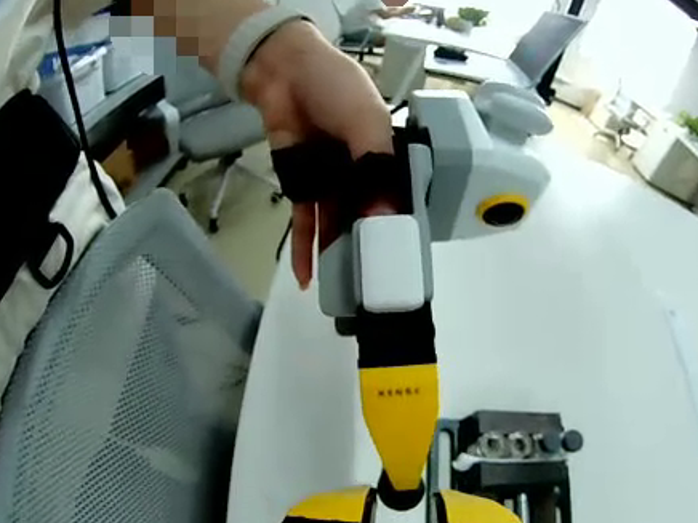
Between the small dark rubber stopper near (399, 498) and pixel (633, 290), the one closer to the camera is the small dark rubber stopper near (399, 498).
The camera is separated from pixel (287, 319) by 32.3 cm.
The camera's distance to pixel (679, 330) comes out to 34.5 cm.
Straight-line distance, pixel (633, 290) to the small dark rubber stopper near (399, 498): 51.2 cm.
The range from the camera to pixel (445, 496) is 8.2 cm.
